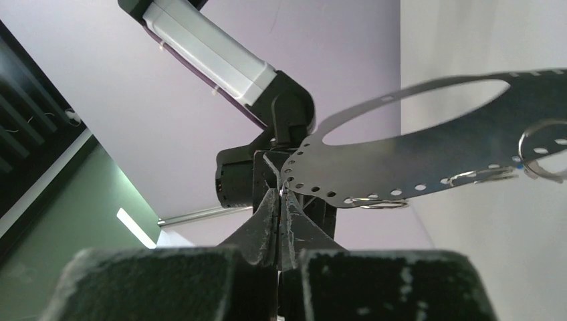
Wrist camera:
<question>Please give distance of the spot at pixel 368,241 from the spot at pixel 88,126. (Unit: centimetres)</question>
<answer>Roughly 93.8cm</answer>
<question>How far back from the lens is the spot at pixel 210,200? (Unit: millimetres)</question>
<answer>Roughly 1098mm</answer>
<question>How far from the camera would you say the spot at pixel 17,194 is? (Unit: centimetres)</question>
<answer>Roughly 154.3cm</answer>
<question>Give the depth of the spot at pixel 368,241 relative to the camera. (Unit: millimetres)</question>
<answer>Roughly 874mm</answer>
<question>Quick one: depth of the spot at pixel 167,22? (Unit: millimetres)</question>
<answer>Roughly 339mm</answer>
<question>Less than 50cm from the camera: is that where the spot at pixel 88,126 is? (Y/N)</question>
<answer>N</answer>
